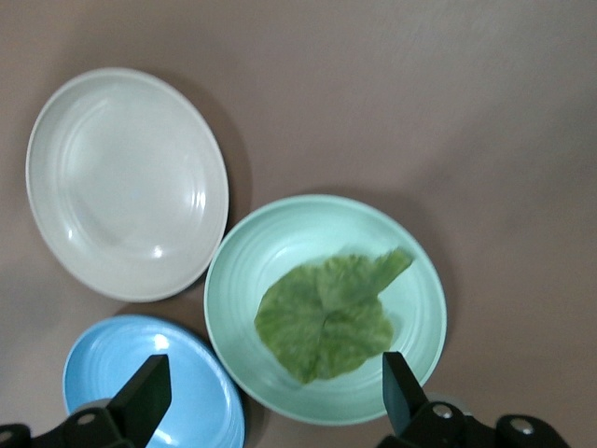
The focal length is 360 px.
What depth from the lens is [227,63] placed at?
0.295 meters

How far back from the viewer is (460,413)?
103 mm

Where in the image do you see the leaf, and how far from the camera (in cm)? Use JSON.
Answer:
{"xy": [326, 314], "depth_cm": 28.6}

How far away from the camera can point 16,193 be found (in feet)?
1.214

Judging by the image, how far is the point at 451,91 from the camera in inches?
10.36

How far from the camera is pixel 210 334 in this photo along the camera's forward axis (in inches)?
11.98

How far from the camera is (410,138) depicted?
0.904ft

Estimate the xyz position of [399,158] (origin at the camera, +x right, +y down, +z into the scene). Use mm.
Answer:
(77, -52, 280)

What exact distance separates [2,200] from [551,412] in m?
0.555

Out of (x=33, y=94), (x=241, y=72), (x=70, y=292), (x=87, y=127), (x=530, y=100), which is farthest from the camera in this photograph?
(x=70, y=292)

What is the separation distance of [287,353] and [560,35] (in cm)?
30.5

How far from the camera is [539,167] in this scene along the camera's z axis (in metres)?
0.260

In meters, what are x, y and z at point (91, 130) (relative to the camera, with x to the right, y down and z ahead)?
(-0.185, -0.085, 0.318)

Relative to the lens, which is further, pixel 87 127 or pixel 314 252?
pixel 87 127

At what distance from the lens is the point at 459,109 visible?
0.867 ft

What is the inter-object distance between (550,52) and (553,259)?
0.485ft

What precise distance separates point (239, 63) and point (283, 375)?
0.267 meters

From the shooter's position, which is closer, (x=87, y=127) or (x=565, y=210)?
(x=565, y=210)
